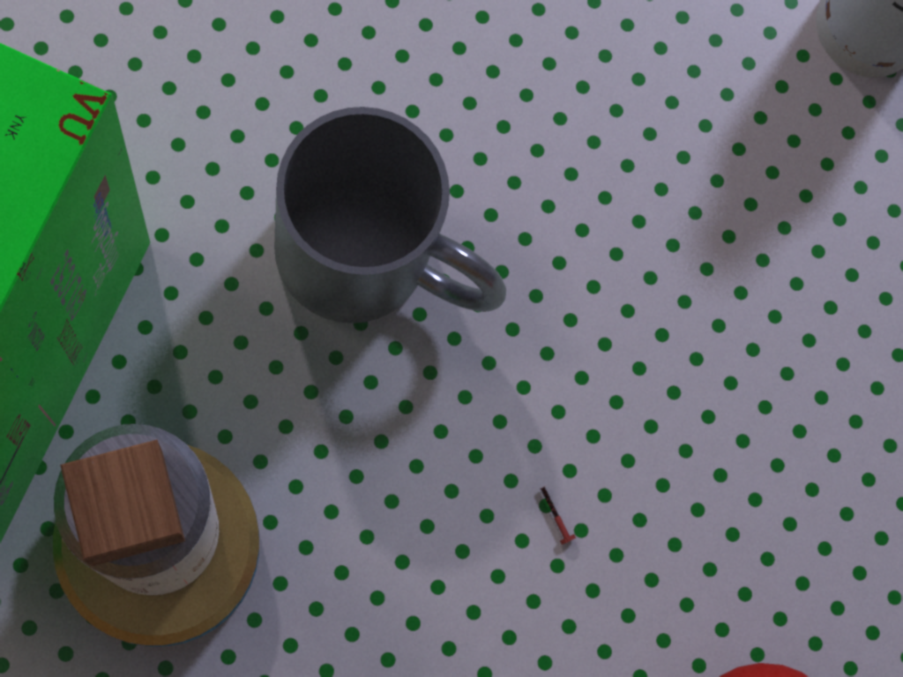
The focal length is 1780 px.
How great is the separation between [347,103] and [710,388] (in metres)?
0.211

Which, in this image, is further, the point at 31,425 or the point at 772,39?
the point at 772,39

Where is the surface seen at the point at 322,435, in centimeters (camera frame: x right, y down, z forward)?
(-5.7, 4.3, 78.7)

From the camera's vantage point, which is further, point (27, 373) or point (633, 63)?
point (633, 63)

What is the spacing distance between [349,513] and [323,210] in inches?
5.38

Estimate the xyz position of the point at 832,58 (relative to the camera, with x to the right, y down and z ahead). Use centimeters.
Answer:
(18.1, -13.3, 84.4)

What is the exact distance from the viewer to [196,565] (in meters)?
0.676

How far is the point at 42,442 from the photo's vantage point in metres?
0.753

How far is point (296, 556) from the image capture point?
0.776 m

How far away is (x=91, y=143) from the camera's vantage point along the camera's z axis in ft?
1.945

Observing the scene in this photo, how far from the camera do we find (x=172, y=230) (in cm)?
79.7

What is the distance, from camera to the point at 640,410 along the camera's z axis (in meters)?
0.804

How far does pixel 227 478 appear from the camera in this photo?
744 mm

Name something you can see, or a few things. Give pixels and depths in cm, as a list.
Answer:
- bolt [557, 518]: 78.5 cm

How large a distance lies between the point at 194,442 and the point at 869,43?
0.354m

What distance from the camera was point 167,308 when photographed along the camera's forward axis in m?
0.790

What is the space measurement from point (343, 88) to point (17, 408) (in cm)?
23.4
